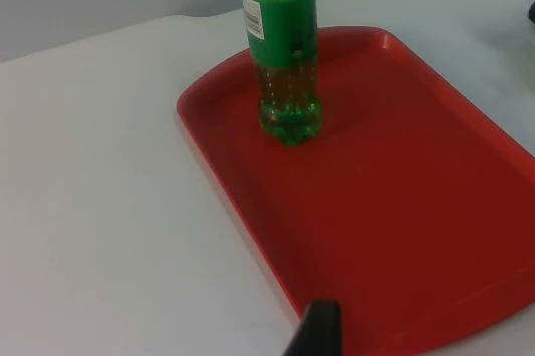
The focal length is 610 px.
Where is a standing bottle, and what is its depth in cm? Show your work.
Pixel: (283, 41)
Edge pixels: (247, 36), (316, 27)
Size in the image = √((316 − 247)² + (36 − 27)²) = 70 px
Real size ≈ 5.8 cm
Depth = focal length × real size / size in the image = 610 × 5.8 / 70 = 50.5 cm
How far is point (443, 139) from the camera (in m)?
0.594
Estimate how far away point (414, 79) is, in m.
0.659
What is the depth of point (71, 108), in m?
0.641
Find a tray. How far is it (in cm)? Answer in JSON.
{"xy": [422, 223], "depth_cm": 52.2}
